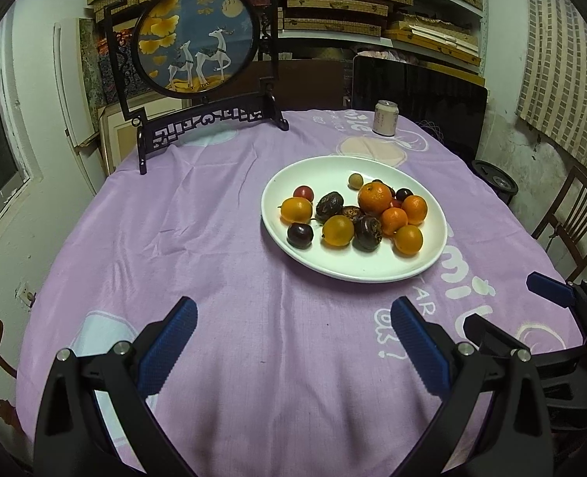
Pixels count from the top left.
Prompt: is the point at (387, 142) more distant from the lens than the point at (123, 203)
Return JSON.
Response: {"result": true}

Prompt: For this image, determine the depth of the point at (272, 73). In centimetres, please. Return JSON.
Response: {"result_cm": 52.0}

Prompt: Tell me the distance from the viewpoint to the point at (361, 213). In centimetres, please. Return JSON.
Response: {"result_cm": 30.0}

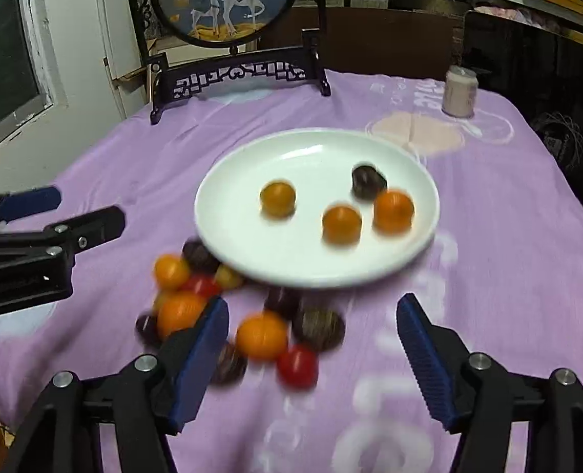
Prompt: is the point at (180, 464) more distant from the lens than the point at (244, 307)
Return JSON.
Response: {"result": false}

Prompt: For this image, determine the depth of the point at (130, 373). In centimetres, please. Return JSON.
Response: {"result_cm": 7.2}

Prompt: Tell me the distance from the viewpoint to the point at (316, 171). In centimetres, please. Return JSON.
Response: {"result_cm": 39.0}

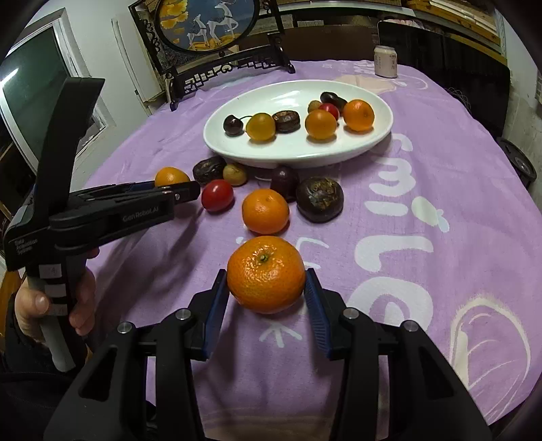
Prompt: is the point at (239, 276) more distant from the lens than the point at (353, 346)
Return JSON.
Response: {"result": true}

Prompt: For this image, determine the depth of the point at (190, 173). In centimetres, please. Return JSON.
Response: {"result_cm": 25.6}

Prompt: Tell me the distance from the viewpoint to the point at (415, 275). In centimetres, please. Return JSON.
Response: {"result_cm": 12.0}

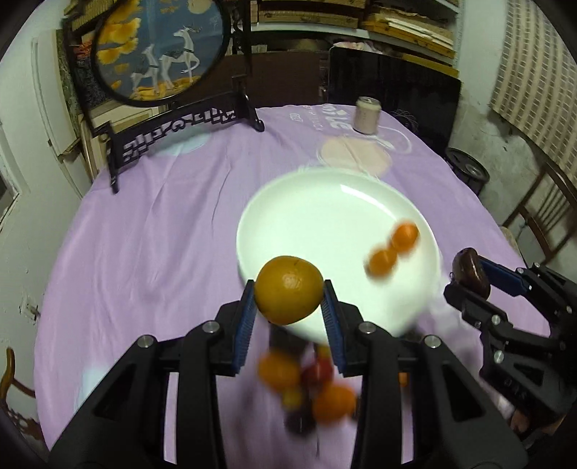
Prompt: is the point at (236, 213) more distant from the lens than the point at (166, 265)
Return JSON.
Response: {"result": true}

Prompt: For this image, determine the depth of the point at (297, 268). In centimetres, please. Return JSON.
Response: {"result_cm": 10.7}

Prompt: Tell me the distance from the viewpoint to the point at (299, 272). In centimetres, please. Return JSON.
Response: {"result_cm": 10.5}

